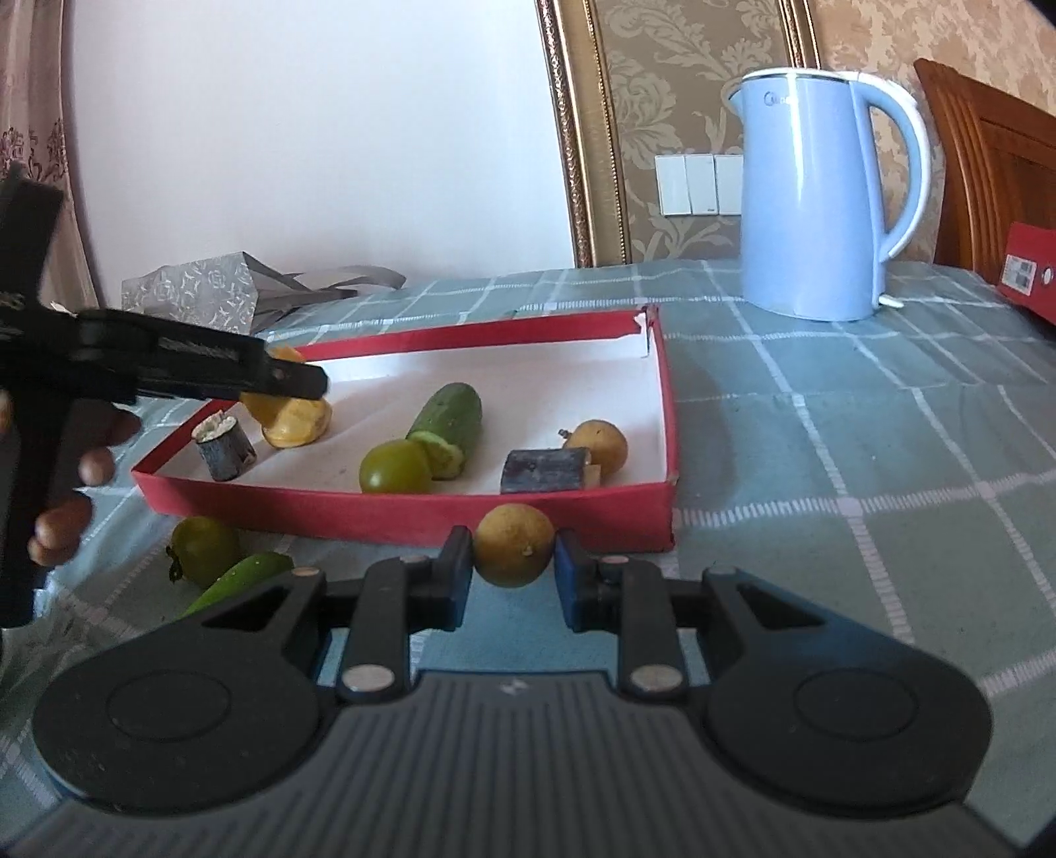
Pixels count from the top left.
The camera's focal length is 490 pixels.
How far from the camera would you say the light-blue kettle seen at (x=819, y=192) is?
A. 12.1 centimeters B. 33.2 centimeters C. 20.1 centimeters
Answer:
B
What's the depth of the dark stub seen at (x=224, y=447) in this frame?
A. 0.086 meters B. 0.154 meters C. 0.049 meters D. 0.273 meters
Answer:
D
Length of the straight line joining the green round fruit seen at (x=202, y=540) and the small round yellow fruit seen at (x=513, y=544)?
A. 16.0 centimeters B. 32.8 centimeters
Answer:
A
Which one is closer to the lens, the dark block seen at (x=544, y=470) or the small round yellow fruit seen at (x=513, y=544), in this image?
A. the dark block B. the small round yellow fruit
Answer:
B
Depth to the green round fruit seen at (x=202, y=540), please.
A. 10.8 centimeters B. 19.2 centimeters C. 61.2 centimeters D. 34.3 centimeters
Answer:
B
